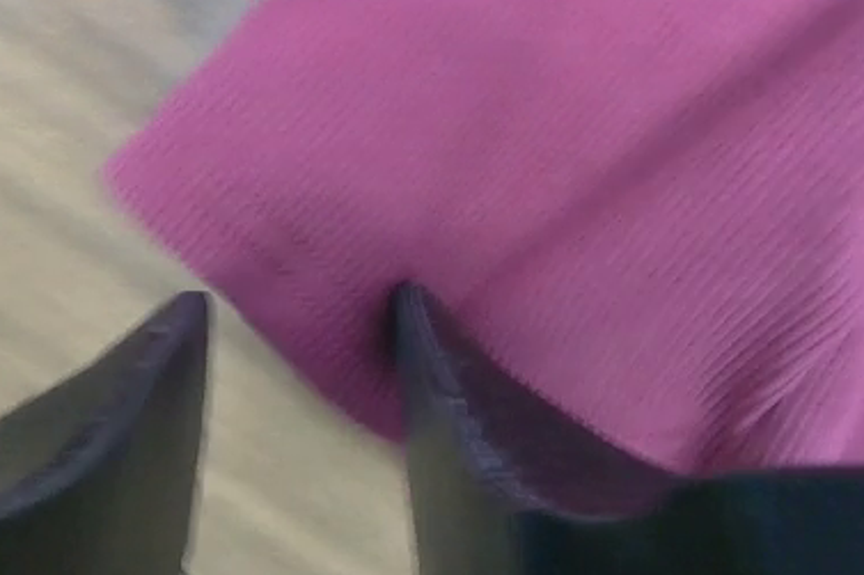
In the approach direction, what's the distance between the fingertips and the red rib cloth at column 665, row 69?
0.7 inches

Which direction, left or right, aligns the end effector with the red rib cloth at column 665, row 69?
right

